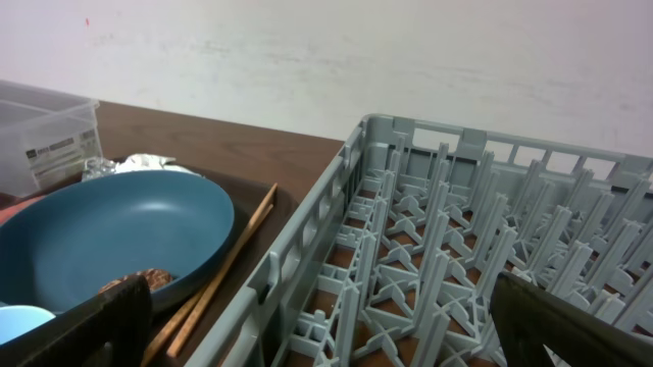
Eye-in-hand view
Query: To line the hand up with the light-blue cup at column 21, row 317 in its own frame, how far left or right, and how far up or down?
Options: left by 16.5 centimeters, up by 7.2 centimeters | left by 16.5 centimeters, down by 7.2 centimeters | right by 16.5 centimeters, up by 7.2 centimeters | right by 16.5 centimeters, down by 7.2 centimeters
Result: left by 16.5 centimeters, down by 7.2 centimeters
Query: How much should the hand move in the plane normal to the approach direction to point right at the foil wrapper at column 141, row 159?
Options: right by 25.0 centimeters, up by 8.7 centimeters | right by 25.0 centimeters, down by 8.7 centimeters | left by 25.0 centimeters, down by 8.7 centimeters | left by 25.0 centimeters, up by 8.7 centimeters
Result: left by 25.0 centimeters, down by 8.7 centimeters
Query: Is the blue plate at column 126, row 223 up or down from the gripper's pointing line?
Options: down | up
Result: down
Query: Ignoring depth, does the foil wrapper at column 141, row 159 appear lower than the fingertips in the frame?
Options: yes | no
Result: no
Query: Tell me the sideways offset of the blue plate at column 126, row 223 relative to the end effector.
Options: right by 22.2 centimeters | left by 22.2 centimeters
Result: left by 22.2 centimeters
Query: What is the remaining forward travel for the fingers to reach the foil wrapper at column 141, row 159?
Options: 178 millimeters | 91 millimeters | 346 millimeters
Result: 346 millimeters
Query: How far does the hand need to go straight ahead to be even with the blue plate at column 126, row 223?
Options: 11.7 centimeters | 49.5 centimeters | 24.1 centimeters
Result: 24.1 centimeters
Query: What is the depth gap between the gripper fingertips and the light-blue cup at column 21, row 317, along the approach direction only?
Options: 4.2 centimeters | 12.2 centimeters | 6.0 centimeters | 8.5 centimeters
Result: 6.0 centimeters
